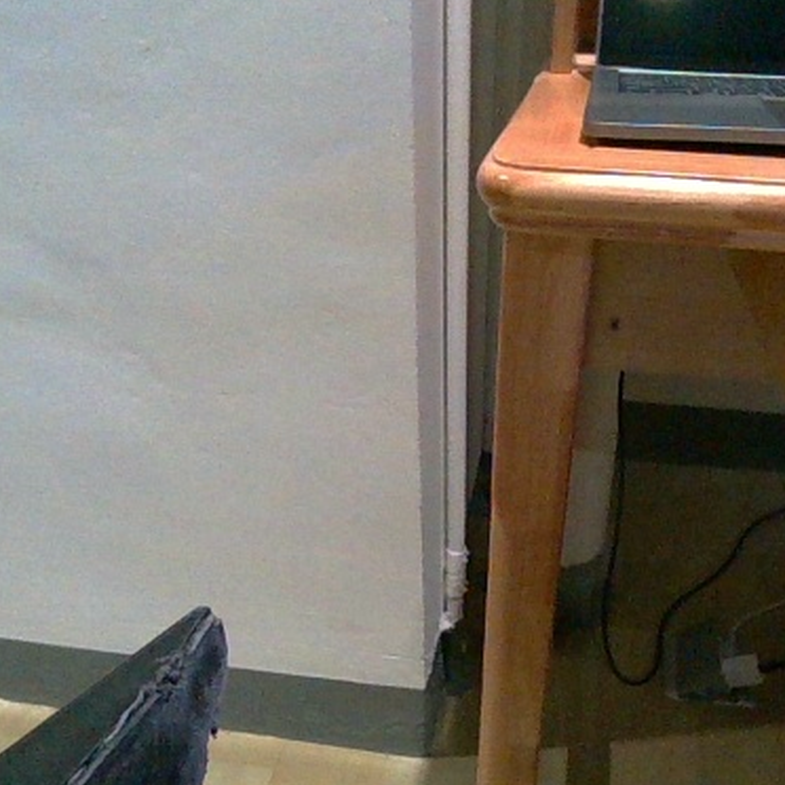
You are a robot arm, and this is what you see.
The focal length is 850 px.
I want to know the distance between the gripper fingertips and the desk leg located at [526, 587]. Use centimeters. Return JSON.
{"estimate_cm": 35.2}
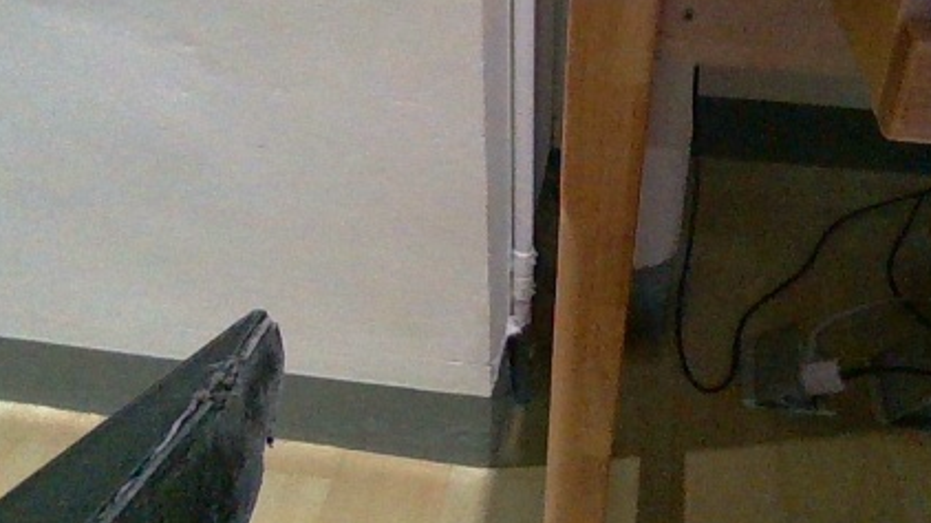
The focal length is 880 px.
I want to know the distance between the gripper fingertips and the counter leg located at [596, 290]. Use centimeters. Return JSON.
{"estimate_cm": 35.2}
